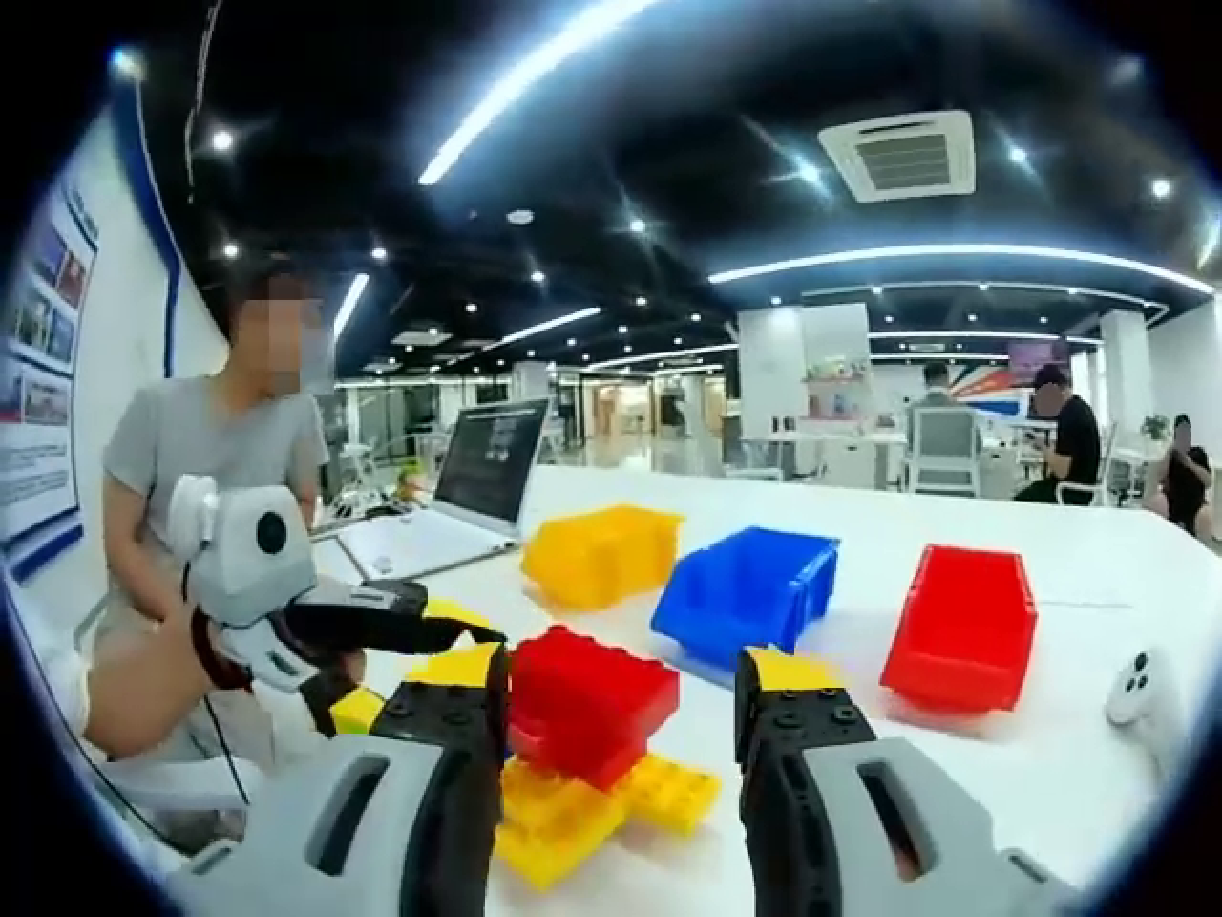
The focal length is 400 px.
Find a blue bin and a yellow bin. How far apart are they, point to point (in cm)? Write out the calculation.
Blue bin: at (749, 591), depth ≈ 40.8 cm
Yellow bin: at (587, 562), depth ≈ 41.2 cm
Offset in the image plane ≈ 18.0 cm
Depth offset = 41.2 - 40.8 = 0.4 cm
Total distance = √(offset in the image plane² + depth offset²) = √(18.0² + 0.4²) = 18.0 cm
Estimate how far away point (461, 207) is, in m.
2.496
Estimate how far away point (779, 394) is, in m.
4.707
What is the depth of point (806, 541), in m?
0.383
